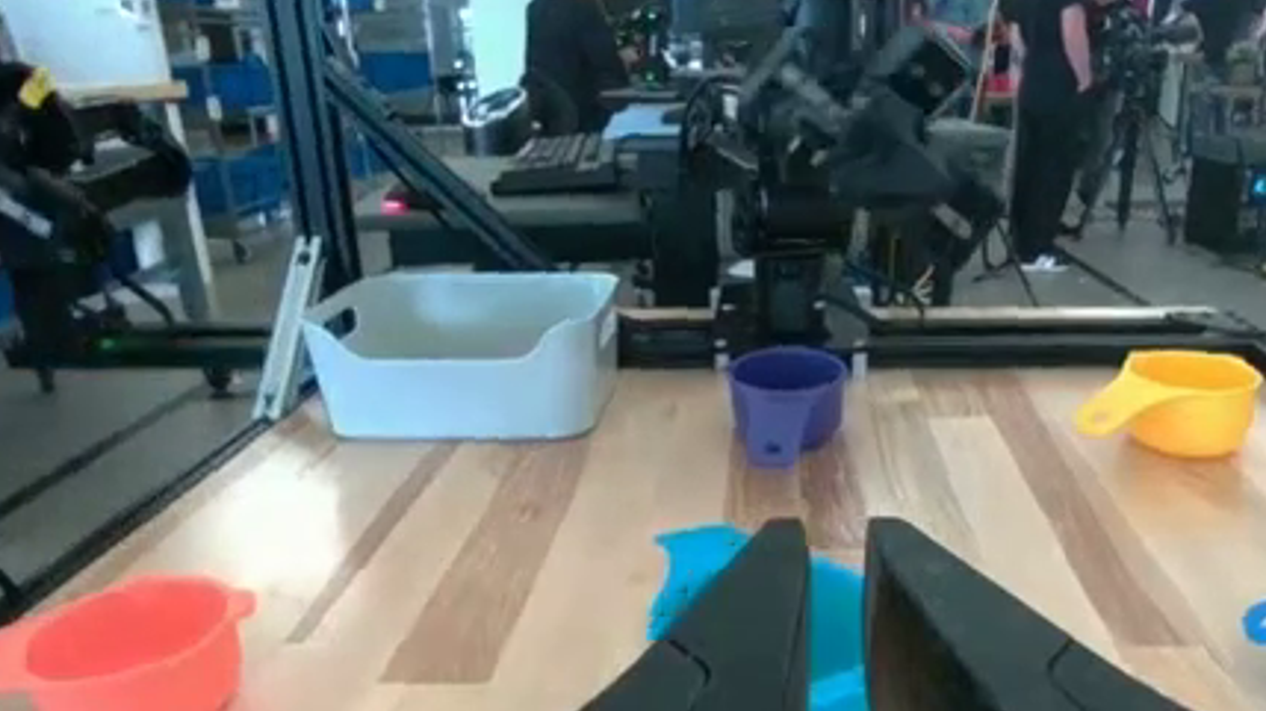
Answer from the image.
Pushing the yellow cup at [1184, 393] from its right side in the image, would it travel toward the edge or the middle of the photo? The middle.
Taking horizontal pixel position as a number rising toward the right, does the red-orange measuring cup at [63, 653] score higher than the yellow cup at [1184, 393]? No.
For someone looking through this camera's viewfinder, is the red-orange measuring cup at [63, 653] on their left or right? Left.
Would the red-orange measuring cup at [63, 653] need a longer hook than the yellow cup at [1184, 393] to pull it in to the camera? No.
